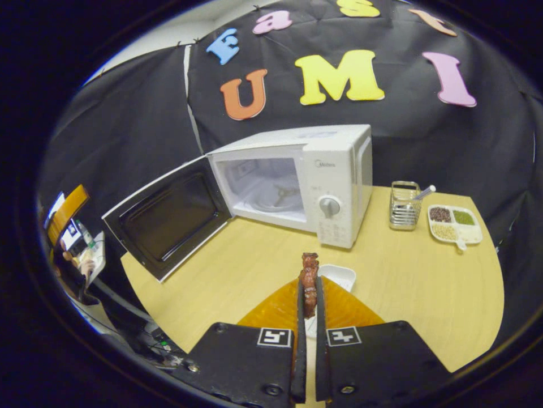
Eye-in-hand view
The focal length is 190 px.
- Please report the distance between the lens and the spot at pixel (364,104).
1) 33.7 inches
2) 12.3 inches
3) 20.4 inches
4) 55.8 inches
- 3)
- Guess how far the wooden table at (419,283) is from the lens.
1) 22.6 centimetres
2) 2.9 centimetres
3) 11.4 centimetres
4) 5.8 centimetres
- 1)
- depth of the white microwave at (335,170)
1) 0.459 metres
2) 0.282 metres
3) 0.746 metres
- 2)
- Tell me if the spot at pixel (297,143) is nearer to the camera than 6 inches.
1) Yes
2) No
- 2)
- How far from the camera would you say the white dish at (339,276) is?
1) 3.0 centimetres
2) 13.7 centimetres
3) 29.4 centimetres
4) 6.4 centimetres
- 3)
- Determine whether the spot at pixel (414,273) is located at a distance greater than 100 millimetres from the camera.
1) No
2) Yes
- 2)
